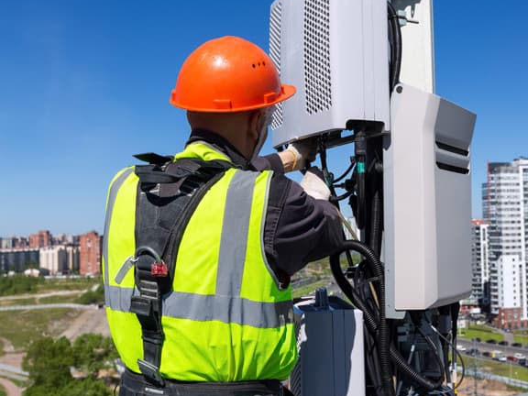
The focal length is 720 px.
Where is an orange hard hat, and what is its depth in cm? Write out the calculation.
Location: (228, 78)
Endpoints: (176, 82), (294, 87)
Apparent size = √((294 − 176)² + (87 − 82)²) = 118 px
True size ≈ 29.4 cm
Depth = focal length × true size ÷ apparent size = 720 × 29.4 ÷ 118 = 179.4 cm
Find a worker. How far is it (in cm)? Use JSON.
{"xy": [214, 267], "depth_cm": 156.9}
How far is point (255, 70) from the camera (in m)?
1.808
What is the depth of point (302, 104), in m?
2.374
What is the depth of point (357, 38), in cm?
225.0
